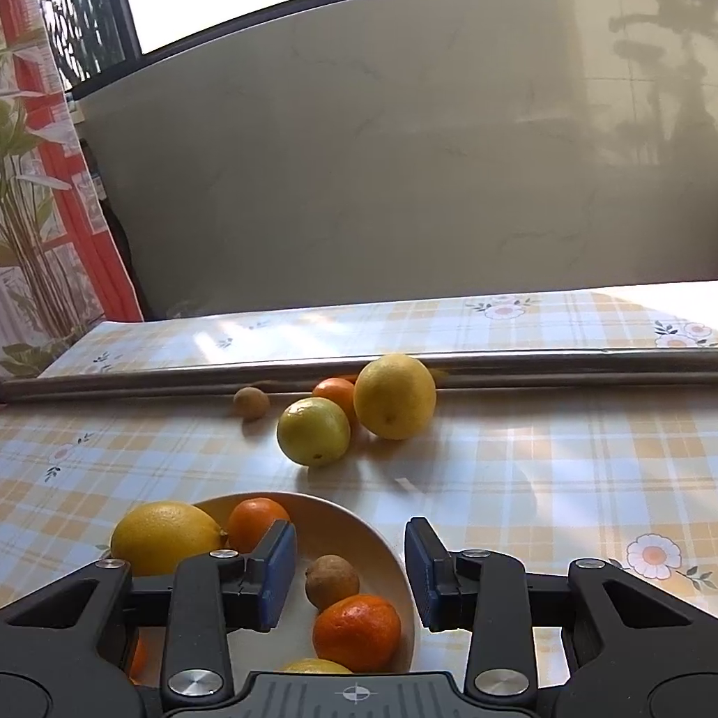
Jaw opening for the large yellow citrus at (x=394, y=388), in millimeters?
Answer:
Roughly 54 mm
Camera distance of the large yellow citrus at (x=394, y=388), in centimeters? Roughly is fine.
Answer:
Roughly 33 cm
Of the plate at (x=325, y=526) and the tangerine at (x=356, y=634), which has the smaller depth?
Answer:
The tangerine
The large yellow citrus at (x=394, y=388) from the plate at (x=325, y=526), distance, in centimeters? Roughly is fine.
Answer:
Roughly 10 cm
